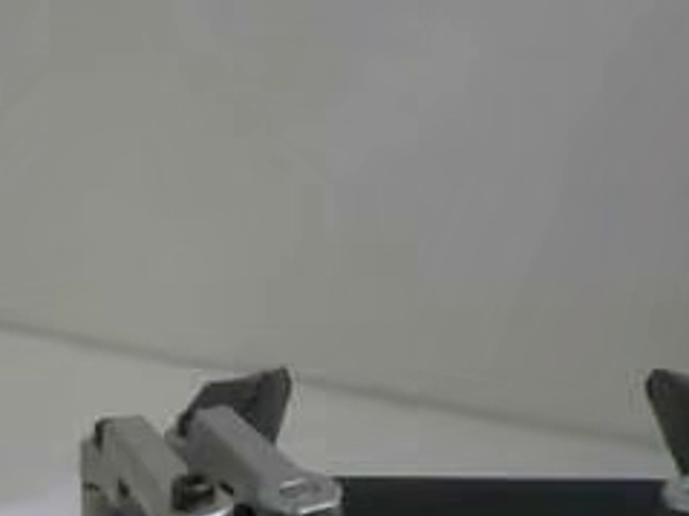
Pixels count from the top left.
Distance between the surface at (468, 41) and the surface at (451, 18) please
1.7 cm
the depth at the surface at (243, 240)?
58.9 cm
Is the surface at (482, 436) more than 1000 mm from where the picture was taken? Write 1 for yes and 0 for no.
0
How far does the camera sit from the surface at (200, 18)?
56.1 cm
